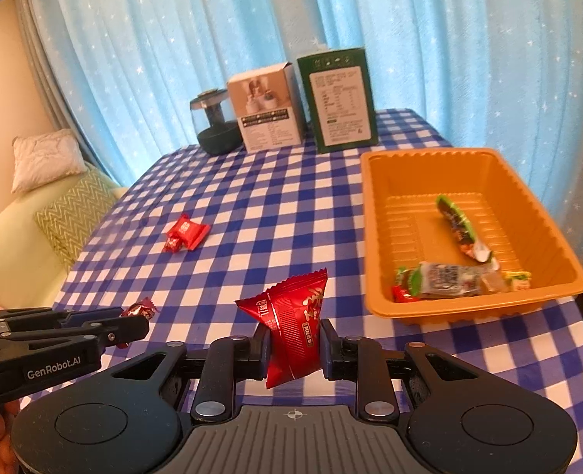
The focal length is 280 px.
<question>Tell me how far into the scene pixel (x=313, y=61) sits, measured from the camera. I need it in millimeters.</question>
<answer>451 millimeters.</answer>
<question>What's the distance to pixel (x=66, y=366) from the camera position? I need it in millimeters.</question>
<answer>96 millimeters.</answer>
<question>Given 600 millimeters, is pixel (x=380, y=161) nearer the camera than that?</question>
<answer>Yes.</answer>
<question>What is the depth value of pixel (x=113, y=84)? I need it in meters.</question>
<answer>1.009 meters.</answer>
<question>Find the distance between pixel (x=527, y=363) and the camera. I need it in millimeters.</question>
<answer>178 millimeters.</answer>
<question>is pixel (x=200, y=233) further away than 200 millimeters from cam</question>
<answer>Yes.</answer>
